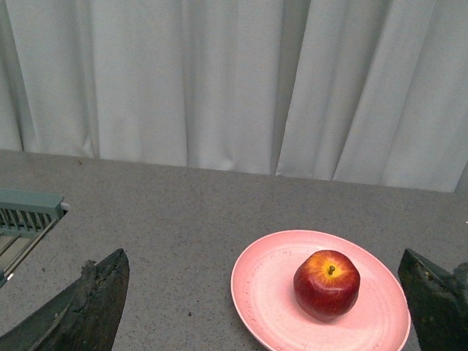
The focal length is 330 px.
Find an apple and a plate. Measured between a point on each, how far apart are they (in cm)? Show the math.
Apple: pixel (325, 281), depth ~ 37.7 cm
Plate: pixel (356, 344), depth ~ 38.5 cm
Difference across the image ~ 8.7 cm
Depth difference = 38.5 - 37.7 = 0.8 cm
Distance = sqrt(difference across the image**2 + depth difference**2) = sqrt(8.7**2 + 0.8**2) = 8.7 cm
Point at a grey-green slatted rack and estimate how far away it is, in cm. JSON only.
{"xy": [11, 220], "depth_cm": 63.2}
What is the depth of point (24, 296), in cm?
42.9
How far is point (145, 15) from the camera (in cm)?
58.3
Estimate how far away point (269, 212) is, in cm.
61.2
